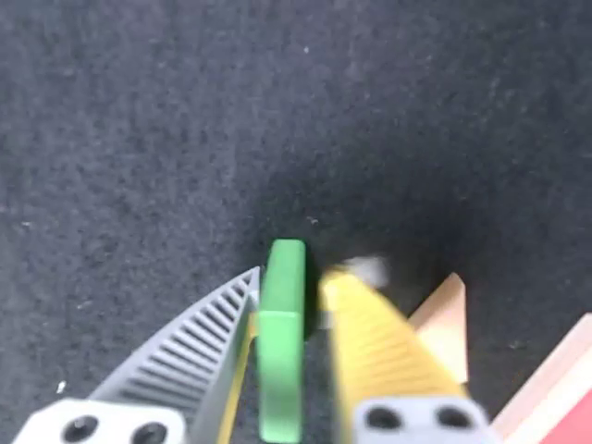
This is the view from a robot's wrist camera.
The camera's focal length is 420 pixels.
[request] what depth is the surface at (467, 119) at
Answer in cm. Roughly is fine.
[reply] Estimated at 9 centimeters.
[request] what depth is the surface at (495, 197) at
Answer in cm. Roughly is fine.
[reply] Estimated at 10 centimeters.
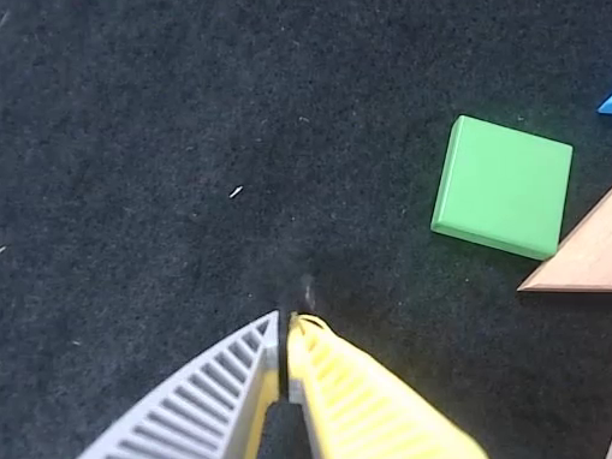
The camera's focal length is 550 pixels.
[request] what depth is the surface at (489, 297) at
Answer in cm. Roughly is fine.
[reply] Estimated at 16 centimeters.
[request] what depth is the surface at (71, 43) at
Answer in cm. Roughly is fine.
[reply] Estimated at 17 centimeters.
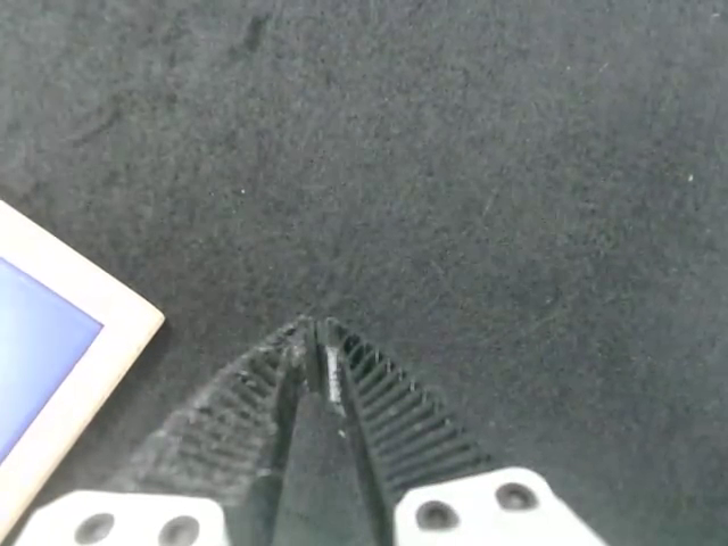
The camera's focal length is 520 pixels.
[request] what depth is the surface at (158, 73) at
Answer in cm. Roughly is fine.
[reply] Estimated at 14 centimeters.
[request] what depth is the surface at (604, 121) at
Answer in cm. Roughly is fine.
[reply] Estimated at 15 centimeters.
